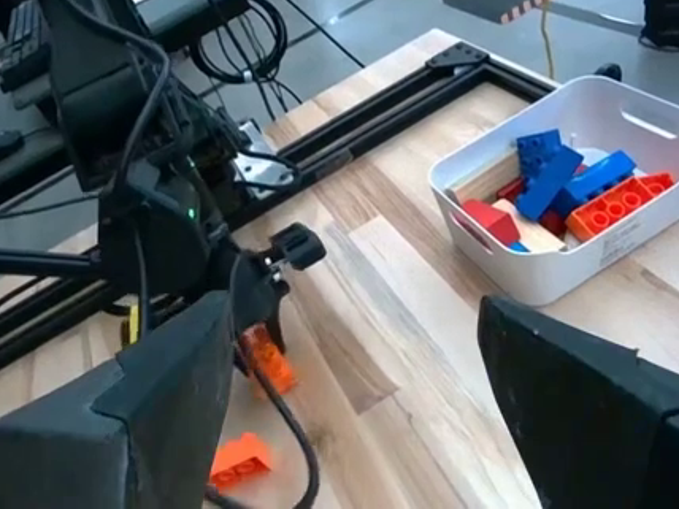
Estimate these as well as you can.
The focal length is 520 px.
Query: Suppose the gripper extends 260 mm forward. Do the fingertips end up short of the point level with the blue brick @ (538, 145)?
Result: Yes.
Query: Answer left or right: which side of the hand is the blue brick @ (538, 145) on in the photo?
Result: Right.
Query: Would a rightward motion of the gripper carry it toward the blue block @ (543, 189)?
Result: Yes.
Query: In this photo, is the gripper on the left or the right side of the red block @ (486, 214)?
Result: Left.
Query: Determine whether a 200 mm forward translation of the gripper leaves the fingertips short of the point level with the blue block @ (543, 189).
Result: Yes.
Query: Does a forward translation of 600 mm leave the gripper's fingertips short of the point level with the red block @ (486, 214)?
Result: No.
